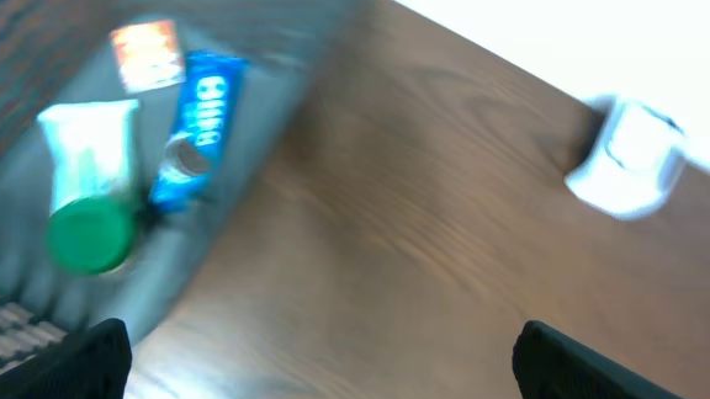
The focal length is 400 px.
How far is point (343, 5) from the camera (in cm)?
58.8
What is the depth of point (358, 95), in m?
0.549
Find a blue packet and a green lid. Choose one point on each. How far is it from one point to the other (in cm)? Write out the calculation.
Blue packet: at (210, 88), depth ~ 46.3 cm
Green lid: at (91, 224), depth ~ 33.8 cm
Offset across the image ~ 16.5 cm
Depth offset = 46.3 - 33.8 = 12.5 cm
Distance = sqrt(offset across the image**2 + depth offset**2) = sqrt(16.5**2 + 12.5**2) = 20.7 cm
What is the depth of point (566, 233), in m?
0.538
